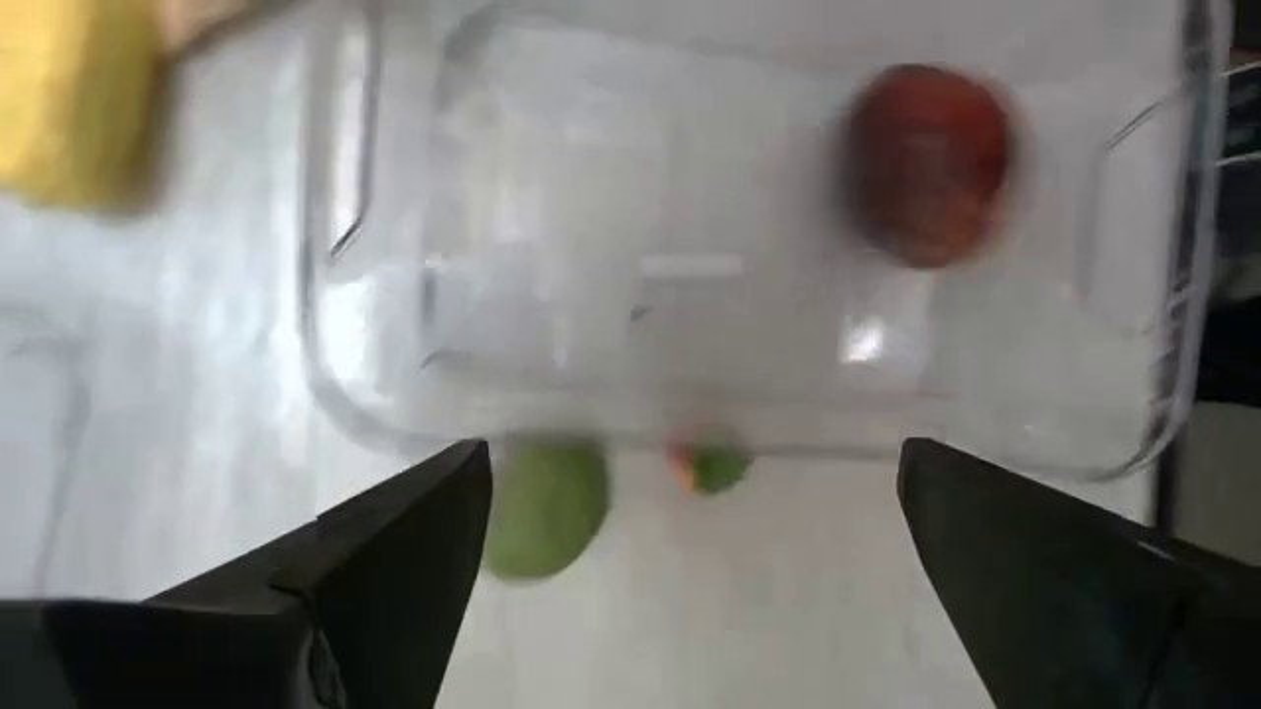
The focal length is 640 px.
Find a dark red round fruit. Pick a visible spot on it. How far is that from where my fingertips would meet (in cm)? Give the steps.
Where the fingertips would meet: pixel (695, 472), depth: about 11.0 cm
Dark red round fruit: pixel (930, 136), depth: about 24.0 cm
Forward = object depth - fingertip depth = 24.0 - 11.0 = 13.0 cm
Right of the fingertips: about 10.1 cm
Down from the fingertips: about -10.4 cm
Distance = sqrt(forward^2 + right^2 + down^2) = sqrt(13.0^2 + 10.1^2 + (-10.4)^2) = 19.5 cm
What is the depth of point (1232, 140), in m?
0.324
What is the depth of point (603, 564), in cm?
27.8
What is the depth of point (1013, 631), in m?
0.079
